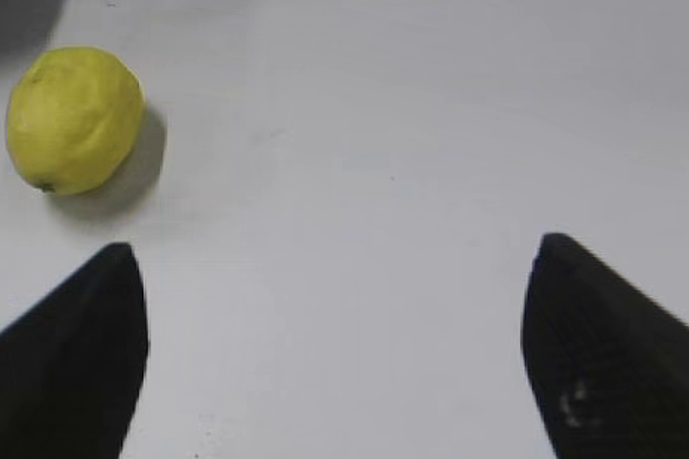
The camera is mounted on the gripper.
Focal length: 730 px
Find the depth of the yellow lemon. (Unit: meters) Answer in JSON.

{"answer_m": 0.368}

What is the lateral distance, with direction, from the gripper tips to the yellow lemon? (Unit: meters) Answer in JSON. Count right as positive.

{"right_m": -0.128}

